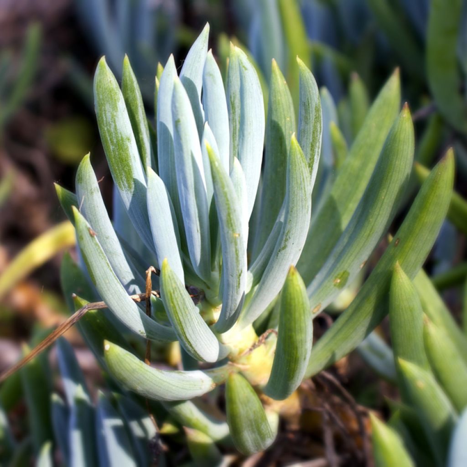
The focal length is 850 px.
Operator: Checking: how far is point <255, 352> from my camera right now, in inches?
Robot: 10.8
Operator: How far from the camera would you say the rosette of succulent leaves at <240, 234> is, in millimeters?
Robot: 239
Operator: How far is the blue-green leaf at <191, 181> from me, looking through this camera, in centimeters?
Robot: 24.6
